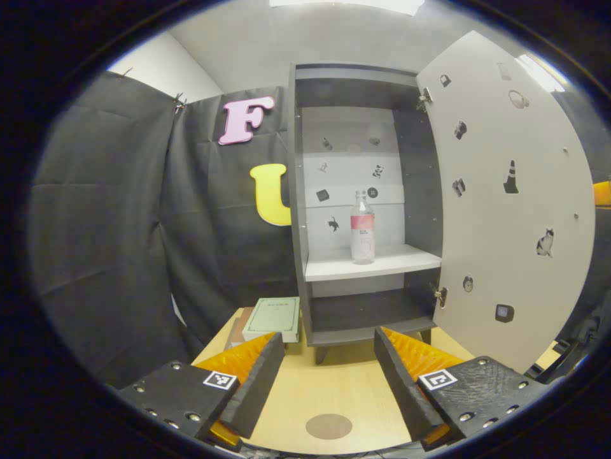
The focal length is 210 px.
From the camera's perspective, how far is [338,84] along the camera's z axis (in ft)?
1.52

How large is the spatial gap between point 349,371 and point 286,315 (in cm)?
31.6

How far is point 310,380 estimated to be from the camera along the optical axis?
441 millimetres

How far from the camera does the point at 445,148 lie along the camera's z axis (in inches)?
14.60

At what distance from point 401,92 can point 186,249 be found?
1.22m

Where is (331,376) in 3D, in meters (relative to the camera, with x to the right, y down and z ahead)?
(0.063, 0.496, 0.452)

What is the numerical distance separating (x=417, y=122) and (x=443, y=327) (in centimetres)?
70.4

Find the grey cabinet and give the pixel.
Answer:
(355, 83)

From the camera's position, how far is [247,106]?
92.5 centimetres

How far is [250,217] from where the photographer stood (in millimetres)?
925

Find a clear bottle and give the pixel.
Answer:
[361, 227]

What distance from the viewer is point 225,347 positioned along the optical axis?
57.6 cm

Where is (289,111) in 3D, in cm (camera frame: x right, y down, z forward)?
(-4.7, -32.2, 41.3)

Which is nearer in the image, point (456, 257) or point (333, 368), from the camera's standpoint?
point (456, 257)

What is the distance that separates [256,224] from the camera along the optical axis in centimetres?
92.3

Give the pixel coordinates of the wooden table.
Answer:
(330, 389)

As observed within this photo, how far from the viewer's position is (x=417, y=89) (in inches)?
15.99

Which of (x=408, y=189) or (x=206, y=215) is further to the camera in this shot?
(x=206, y=215)

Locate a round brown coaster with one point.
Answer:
(328,426)

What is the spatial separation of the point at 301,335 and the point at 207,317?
602mm

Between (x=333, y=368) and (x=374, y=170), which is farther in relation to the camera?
(x=374, y=170)
